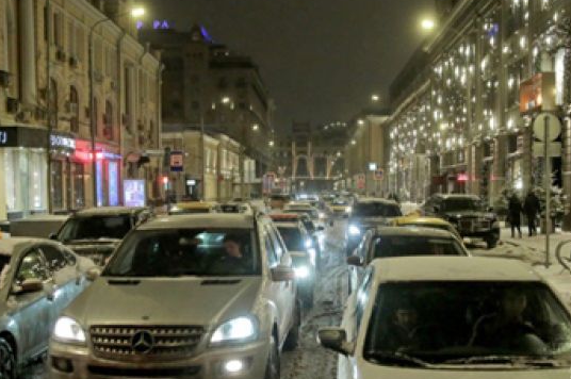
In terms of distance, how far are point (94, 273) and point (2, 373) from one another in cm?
141

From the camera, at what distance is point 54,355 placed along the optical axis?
6.39m

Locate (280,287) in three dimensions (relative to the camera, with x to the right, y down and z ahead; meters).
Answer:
(-0.05, 1.09, 8.23)

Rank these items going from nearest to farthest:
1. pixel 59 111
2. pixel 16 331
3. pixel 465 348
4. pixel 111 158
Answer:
pixel 465 348
pixel 16 331
pixel 59 111
pixel 111 158

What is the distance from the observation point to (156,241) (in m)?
8.36

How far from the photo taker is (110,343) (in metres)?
6.21

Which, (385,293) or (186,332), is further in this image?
(186,332)

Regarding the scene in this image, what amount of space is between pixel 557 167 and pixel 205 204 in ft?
71.5

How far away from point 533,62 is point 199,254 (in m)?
36.5

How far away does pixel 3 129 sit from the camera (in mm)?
33336

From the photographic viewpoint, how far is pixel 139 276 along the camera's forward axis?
764cm

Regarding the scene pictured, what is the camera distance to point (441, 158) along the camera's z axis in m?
71.3

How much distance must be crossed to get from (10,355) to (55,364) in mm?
1561

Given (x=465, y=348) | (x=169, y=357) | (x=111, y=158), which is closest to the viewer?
(x=465, y=348)

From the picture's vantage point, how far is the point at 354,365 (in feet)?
15.1

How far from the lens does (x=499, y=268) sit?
18.4 feet

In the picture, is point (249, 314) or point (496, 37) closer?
point (249, 314)

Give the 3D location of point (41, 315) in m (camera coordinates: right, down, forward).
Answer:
(-2.76, 1.43, 8.52)

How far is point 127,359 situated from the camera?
20.1 feet

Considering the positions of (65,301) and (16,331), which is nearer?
(16,331)

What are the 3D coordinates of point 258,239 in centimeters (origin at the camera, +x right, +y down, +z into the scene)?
(-29, 55, 819)

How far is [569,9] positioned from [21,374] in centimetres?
3274

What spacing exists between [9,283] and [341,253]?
16167 mm
